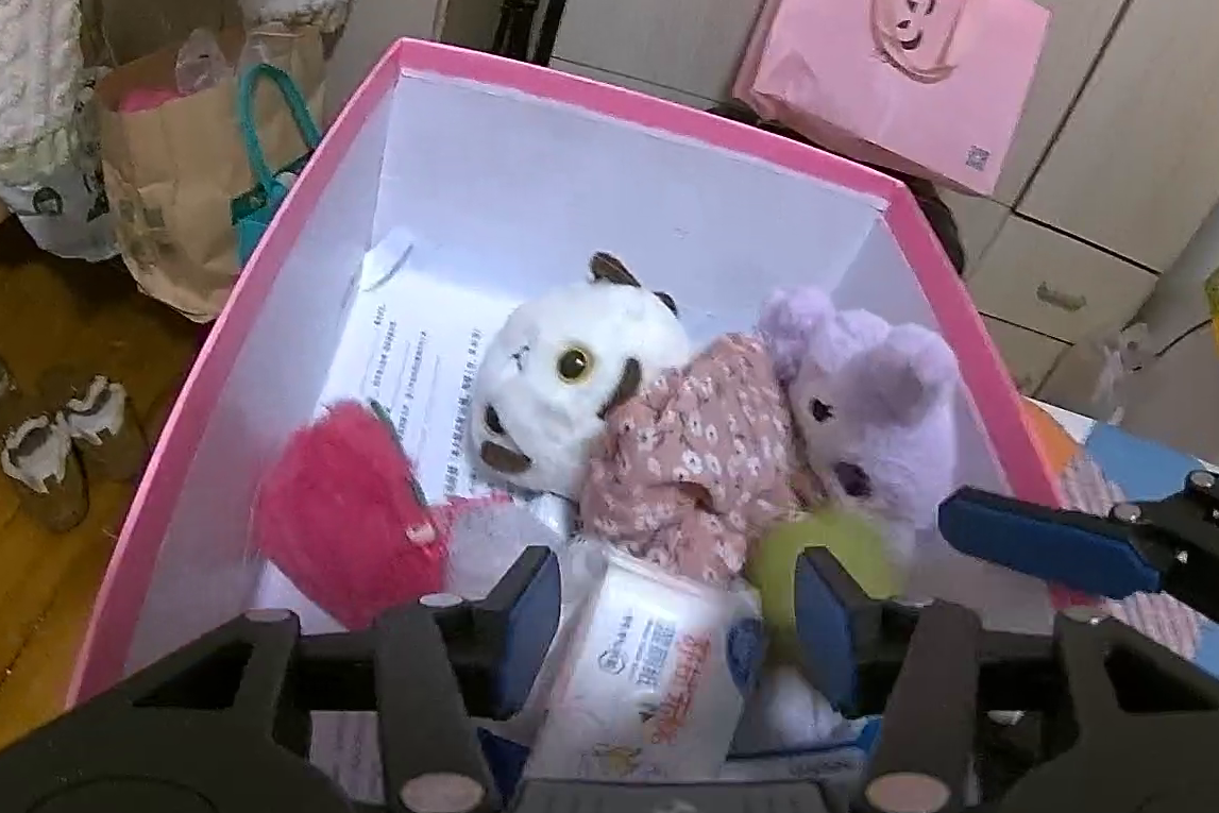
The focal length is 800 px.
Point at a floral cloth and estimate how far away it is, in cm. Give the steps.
Pixel: (692, 469)
Edges: (608, 540), (788, 413)
Size in pixels = √((788 − 608)² + (540 − 413)²) = 220 px
Real size ≈ 6.1 cm
Distance = focal length × real size / size in pixels = 800 × 6.1 / 220 = 22.2 cm
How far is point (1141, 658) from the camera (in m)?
0.08
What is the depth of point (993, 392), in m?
0.23
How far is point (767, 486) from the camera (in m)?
0.22
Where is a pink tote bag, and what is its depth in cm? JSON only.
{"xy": [899, 56], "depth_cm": 81.9}
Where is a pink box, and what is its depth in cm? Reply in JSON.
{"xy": [468, 182], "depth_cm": 29.4}
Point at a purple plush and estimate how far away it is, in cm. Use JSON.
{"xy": [869, 388], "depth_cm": 21.1}
